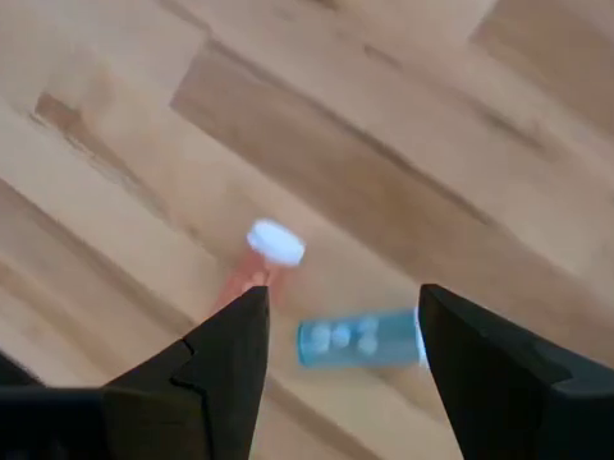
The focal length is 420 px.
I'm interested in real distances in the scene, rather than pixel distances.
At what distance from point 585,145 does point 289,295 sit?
15.0cm

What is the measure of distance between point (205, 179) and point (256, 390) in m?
0.138

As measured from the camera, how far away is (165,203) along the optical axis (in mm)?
213

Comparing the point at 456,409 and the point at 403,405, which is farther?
the point at 403,405

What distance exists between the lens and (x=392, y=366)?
0.684 feet

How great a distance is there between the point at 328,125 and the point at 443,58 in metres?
0.058

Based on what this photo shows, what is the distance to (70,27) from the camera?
0.671 ft

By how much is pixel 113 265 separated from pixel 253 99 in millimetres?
118

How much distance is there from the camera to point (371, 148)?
0.624ft

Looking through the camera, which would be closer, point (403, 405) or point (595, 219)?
point (595, 219)

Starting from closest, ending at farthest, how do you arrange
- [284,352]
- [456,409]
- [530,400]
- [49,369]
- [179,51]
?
[530,400] < [456,409] < [179,51] < [284,352] < [49,369]

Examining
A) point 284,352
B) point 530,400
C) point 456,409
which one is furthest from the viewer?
point 284,352

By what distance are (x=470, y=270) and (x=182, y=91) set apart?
16.2 cm

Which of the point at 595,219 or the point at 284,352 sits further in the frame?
the point at 284,352

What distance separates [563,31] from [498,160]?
0.188 feet

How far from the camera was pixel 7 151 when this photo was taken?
0.735 feet

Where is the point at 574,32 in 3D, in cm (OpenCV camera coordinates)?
(11.1, -8.2, 16.7)

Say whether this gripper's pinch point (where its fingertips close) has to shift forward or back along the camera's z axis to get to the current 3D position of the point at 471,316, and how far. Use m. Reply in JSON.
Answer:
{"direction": "back", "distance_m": 0.024}

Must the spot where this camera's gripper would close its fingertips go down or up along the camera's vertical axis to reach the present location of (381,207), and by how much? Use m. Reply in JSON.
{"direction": "up", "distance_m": 0.029}

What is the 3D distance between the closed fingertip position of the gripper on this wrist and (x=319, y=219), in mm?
95

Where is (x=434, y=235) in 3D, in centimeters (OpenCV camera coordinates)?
(6.0, 0.3, 19.3)

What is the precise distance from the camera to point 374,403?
0.214 metres

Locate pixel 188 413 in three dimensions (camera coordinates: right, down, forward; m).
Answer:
(-0.015, 0.024, 0.053)

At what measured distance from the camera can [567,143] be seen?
17.6 cm

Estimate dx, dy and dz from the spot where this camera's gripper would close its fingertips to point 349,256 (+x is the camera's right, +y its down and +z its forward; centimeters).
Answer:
(0.9, -0.6, 9.3)

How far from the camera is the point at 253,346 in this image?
0.283 feet

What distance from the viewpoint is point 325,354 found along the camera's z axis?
205mm
